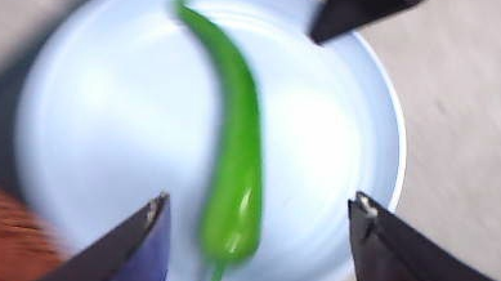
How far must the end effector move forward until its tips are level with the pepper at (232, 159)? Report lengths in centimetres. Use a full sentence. Along the tool axis, the pepper at (232, 159) sits beyond the tool tip by 18.5 cm.
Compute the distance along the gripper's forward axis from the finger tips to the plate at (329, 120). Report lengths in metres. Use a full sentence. Moving straight along its axis, the tool tip reaches the level of the plate at (329, 120) after 0.265 m.
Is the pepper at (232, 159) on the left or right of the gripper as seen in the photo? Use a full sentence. To center on the pepper at (232, 159), the arm must translate left.
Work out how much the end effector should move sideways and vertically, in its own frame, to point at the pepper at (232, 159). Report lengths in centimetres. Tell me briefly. Shift 1.7 cm to the left and 7.9 cm down.
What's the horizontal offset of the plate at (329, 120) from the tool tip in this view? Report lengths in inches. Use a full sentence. The lateral move that lines the hand up with the plate at (329, 120) is 1.9 in to the right.
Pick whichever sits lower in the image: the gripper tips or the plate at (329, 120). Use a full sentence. The gripper tips are lower in the image.
